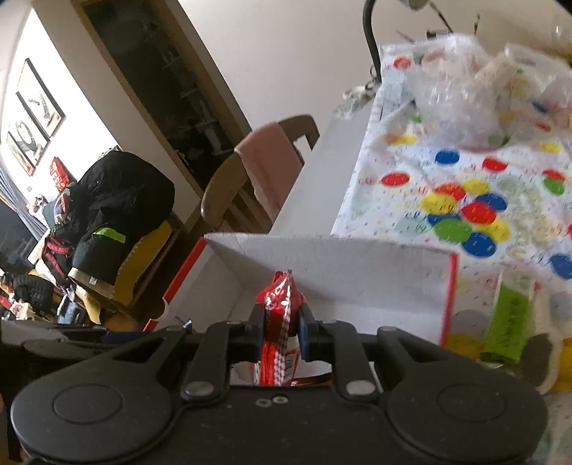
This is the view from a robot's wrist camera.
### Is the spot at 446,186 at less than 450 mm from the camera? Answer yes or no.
Yes

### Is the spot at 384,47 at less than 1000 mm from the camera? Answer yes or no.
Yes

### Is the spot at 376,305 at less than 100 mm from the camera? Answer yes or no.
No

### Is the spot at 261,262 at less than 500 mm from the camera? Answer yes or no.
Yes

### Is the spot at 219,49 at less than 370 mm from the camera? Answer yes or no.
No

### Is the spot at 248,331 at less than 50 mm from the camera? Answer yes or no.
No

